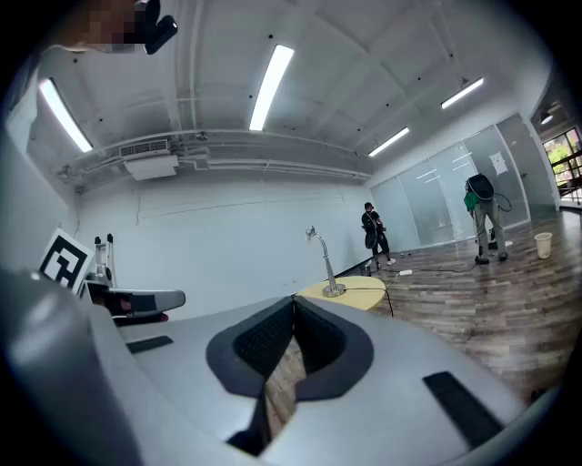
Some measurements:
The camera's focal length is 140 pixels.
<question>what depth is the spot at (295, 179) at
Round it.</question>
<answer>Somewhere near 141 in.</answer>
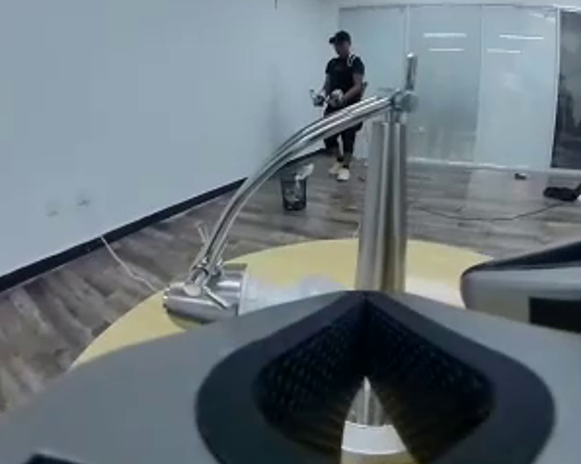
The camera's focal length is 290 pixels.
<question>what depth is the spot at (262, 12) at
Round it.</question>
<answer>Somewhere near 107 in.</answer>
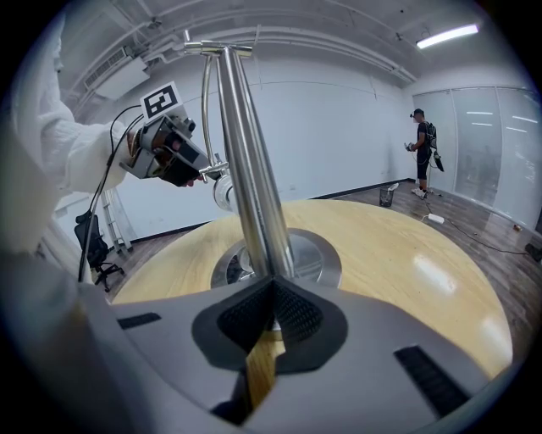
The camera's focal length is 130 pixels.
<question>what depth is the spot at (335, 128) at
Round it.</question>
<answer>Somewhere near 76 in.</answer>
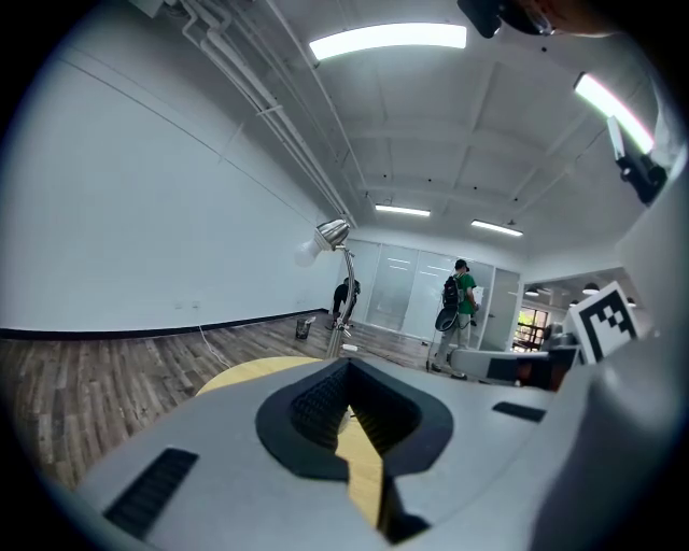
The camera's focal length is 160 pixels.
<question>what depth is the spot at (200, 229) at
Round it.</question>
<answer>Somewhere near 59 in.</answer>
